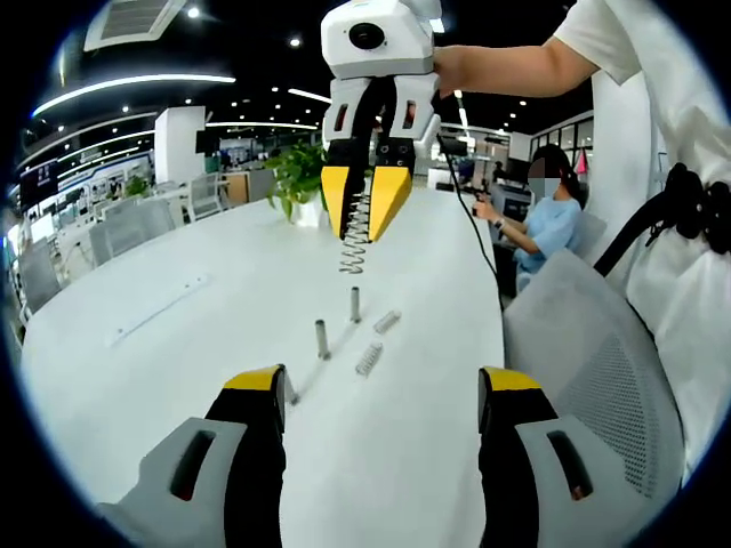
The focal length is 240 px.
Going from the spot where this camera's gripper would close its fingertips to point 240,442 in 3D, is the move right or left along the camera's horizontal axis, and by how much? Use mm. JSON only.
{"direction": "left", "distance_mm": 44}

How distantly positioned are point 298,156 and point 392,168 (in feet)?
2.116

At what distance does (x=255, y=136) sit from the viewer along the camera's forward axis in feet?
17.619

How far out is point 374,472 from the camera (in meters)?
0.162

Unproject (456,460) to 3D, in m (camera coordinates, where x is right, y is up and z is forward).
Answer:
(0.076, -0.185, 0.169)

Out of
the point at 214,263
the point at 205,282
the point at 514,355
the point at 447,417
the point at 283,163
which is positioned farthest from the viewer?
the point at 283,163

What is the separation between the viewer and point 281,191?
0.724 m

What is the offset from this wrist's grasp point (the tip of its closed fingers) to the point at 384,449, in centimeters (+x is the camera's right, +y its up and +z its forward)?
(0.4, -11.4, 6.9)

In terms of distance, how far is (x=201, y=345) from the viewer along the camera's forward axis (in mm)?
274

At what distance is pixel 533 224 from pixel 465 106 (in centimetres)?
535.9

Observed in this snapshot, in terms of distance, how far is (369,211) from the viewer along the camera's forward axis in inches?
5.90

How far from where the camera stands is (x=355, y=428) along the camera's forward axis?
0.205m

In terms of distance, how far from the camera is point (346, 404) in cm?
23.1

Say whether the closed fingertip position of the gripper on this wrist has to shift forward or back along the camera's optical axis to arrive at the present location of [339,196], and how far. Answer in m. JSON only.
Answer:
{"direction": "forward", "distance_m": 0.032}

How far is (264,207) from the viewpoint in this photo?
1.036 metres

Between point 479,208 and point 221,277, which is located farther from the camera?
point 479,208

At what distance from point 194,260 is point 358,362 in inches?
20.82

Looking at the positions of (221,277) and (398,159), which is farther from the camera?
(221,277)

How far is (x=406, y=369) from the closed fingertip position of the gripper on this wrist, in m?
0.183

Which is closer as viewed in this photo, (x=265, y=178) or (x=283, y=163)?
(x=283, y=163)

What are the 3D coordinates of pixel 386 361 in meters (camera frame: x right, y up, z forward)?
(0.013, -0.119, 0.294)

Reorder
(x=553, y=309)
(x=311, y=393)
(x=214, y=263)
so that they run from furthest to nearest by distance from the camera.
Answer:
(x=214, y=263) → (x=553, y=309) → (x=311, y=393)

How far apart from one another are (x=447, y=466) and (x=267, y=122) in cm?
705.6

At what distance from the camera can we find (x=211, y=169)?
2.906m

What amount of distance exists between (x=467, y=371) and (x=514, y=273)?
961 millimetres

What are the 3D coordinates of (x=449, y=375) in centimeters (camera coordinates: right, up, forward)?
(9.1, -13.3, 27.3)

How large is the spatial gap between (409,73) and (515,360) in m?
0.381
